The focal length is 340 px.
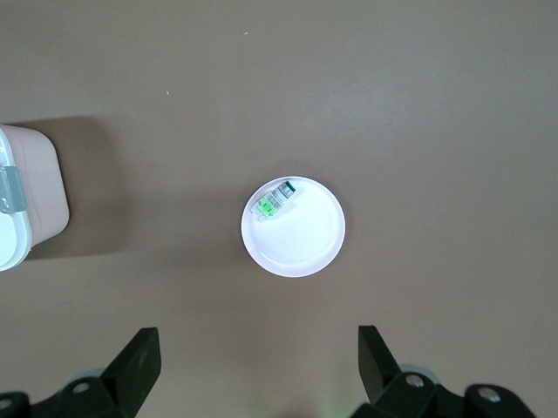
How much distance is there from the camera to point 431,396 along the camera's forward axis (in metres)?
0.097

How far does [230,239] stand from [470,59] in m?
0.513

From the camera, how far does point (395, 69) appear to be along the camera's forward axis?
21.97 inches

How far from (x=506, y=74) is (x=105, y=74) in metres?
0.681

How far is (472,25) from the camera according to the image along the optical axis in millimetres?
540

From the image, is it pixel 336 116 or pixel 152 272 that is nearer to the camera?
pixel 336 116

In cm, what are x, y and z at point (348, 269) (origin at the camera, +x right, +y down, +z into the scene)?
(12.6, 11.0, 62.9)

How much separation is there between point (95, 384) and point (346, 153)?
1.758 ft

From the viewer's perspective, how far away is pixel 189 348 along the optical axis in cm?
67.7

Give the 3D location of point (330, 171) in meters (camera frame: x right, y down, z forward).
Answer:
(0.088, -0.069, 0.596)

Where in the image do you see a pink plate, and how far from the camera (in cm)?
(305, 249), 62.1 cm

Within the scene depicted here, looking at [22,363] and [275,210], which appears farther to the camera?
[22,363]

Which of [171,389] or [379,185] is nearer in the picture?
[379,185]

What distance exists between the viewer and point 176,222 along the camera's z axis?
0.629 m

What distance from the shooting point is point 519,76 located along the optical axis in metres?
0.550

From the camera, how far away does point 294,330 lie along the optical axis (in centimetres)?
65.8

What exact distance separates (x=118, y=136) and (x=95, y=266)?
0.849 ft

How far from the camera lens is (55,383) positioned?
0.710 metres
